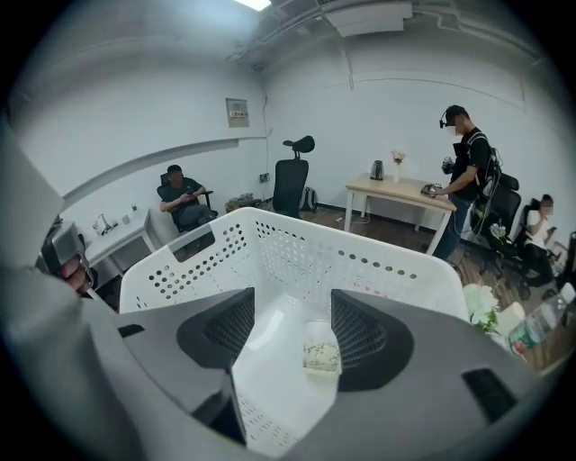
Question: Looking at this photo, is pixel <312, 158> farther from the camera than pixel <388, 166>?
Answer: yes

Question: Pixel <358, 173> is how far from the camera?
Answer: 6.5 feet

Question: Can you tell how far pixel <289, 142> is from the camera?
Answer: 3.9 feet

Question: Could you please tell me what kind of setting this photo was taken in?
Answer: An indoor room with white walls, like an office or workshop.

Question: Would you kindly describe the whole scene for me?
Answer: A gripper is positioned over a white plastic container with holes in its sides, and a small pale item lies inside it. Beyond it is a white-walled room with a light wooden table, a white desk and several black office chairs. One person stands at the wooden table wearing gear, while others are seated on the left and right.

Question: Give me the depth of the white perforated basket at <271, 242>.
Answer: 0.9 feet

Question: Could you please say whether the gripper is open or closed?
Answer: It is open.

